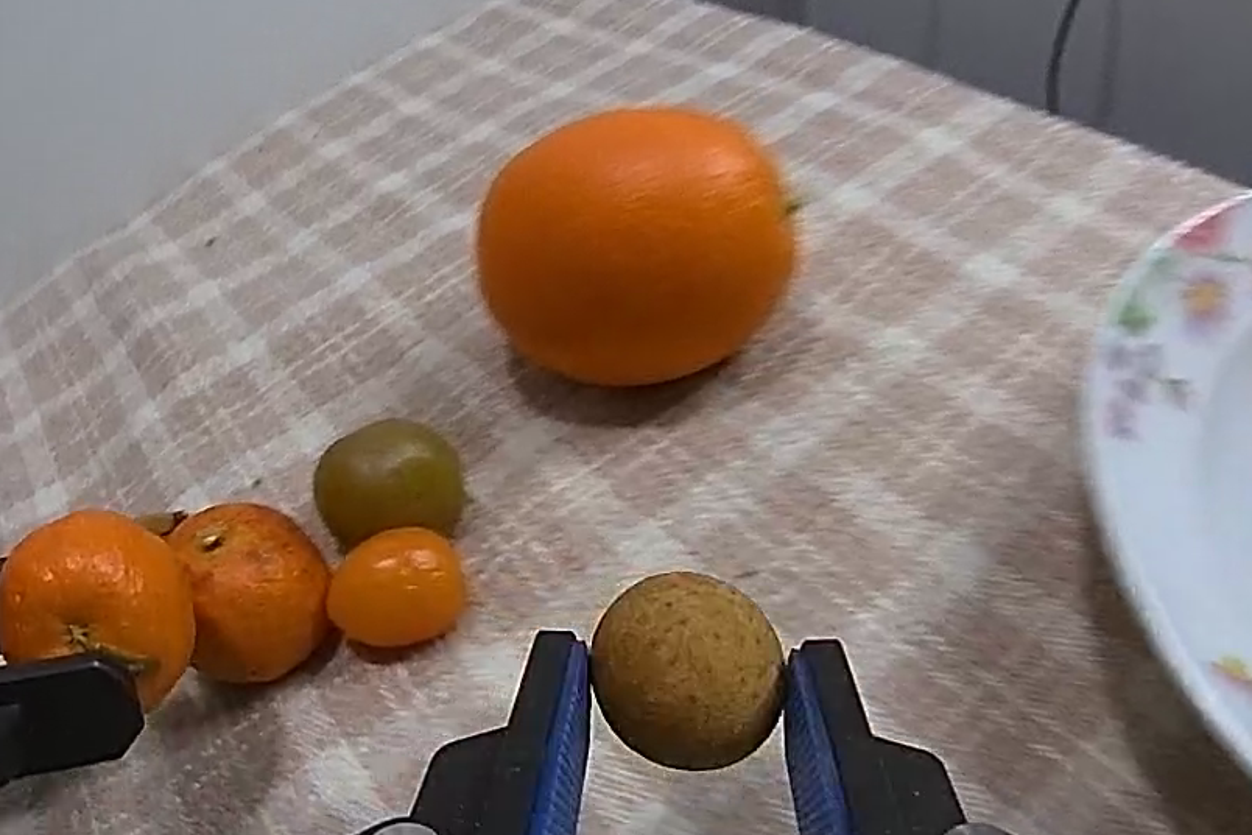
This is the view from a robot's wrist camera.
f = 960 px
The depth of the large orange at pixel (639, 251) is 0.195 m.
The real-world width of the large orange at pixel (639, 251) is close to 0.070 m.
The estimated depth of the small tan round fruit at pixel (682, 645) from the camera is 0.114 m.
